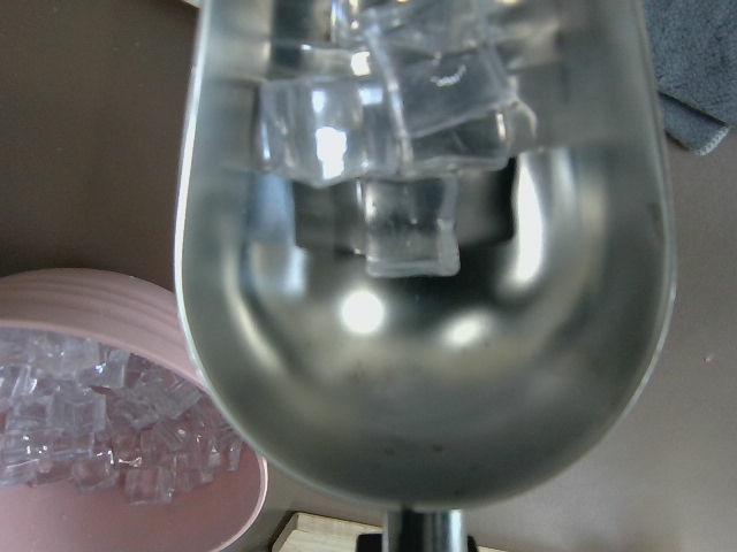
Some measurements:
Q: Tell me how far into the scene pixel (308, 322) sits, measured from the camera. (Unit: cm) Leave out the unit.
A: 17.6
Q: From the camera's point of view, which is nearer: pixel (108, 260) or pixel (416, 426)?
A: pixel (416, 426)
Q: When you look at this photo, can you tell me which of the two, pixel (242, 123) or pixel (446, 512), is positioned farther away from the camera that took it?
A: pixel (242, 123)
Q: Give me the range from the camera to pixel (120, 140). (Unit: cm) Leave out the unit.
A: 26.7
